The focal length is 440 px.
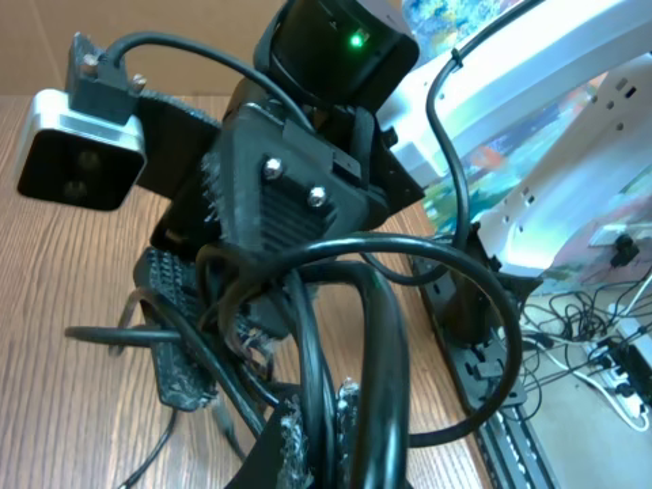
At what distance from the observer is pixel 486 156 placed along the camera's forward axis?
3.700 ft

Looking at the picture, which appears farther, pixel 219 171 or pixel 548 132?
pixel 548 132

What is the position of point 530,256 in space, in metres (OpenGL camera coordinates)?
(0.184, -0.010, -0.396)

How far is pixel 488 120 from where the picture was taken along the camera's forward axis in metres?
0.28

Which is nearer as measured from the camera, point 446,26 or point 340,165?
point 340,165

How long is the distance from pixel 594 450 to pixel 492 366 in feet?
3.81

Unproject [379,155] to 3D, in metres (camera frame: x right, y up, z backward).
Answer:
(0.033, 0.055, -0.275)

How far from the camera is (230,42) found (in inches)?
30.60

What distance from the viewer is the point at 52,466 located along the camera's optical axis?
16.07 inches

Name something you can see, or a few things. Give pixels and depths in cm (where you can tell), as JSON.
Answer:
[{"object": "power strip", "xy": [610, 360], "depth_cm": 152.5}, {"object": "black rail", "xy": [508, 409]}]

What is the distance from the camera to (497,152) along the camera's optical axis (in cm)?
112.5

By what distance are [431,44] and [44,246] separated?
76.0cm

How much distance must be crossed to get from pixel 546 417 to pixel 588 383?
9.04 inches

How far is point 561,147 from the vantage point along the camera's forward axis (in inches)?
13.87

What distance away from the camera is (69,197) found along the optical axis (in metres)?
0.17

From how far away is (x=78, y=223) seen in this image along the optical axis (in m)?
0.60

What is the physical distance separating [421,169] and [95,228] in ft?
1.61

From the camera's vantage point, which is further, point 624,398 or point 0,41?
point 624,398
